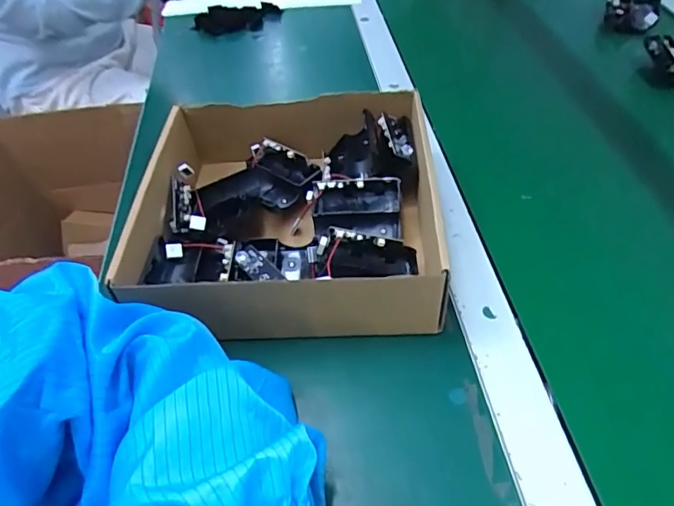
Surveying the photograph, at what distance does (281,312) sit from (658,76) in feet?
1.84

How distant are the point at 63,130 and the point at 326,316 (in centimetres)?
95.4

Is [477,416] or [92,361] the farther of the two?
[477,416]

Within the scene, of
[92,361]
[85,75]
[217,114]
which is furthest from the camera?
[85,75]

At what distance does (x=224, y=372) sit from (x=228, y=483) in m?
0.07

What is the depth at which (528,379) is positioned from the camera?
361 millimetres

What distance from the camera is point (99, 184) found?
1.11 metres

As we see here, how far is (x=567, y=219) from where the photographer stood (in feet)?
3.17

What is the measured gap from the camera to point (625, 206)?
0.90 metres

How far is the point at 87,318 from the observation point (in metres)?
0.27

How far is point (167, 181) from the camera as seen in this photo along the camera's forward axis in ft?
1.54

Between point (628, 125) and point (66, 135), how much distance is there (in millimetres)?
1067

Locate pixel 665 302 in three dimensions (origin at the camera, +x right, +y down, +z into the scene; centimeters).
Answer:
(57.0, 8.5, 87.9)

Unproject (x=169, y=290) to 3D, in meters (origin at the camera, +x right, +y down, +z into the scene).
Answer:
(-0.114, 0.025, 0.347)

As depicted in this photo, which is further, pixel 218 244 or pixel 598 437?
pixel 598 437

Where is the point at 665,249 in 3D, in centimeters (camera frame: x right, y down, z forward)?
(56.8, -0.5, 87.5)

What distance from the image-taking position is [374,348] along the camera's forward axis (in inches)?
15.42

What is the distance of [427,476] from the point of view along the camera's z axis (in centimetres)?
32.0

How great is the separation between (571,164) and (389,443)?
0.75 metres

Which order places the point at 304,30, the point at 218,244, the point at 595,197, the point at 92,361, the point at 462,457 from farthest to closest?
1. the point at 595,197
2. the point at 304,30
3. the point at 218,244
4. the point at 462,457
5. the point at 92,361

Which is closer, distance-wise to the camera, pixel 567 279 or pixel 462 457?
pixel 462 457

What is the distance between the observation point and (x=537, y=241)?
1.00 metres

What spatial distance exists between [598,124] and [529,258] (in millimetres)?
295
